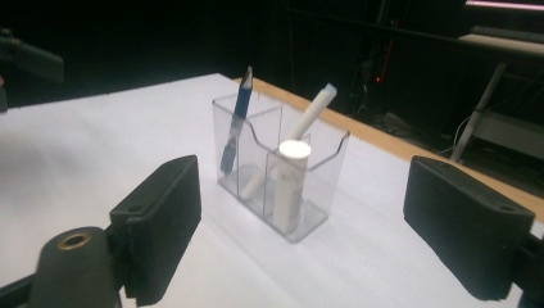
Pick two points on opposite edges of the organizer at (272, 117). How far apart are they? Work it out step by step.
Actual span ≈ 13.3 cm
Edge pixels: (215, 140), (334, 193)
Apparent span = √((334 − 215)² + (193 − 140)²) = 130 px
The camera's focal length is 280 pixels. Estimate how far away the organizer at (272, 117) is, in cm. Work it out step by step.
Depth = focal length × actual span ÷ apparent span = 280 × 13.3 ÷ 130 = 28.6 cm
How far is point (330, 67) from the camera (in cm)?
159.6
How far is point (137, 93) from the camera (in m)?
0.55
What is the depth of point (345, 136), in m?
0.24
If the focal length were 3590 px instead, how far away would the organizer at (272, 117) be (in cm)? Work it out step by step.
Depth = focal length × actual span ÷ apparent span = 3590 × 13.3 ÷ 130 = 367.3 cm
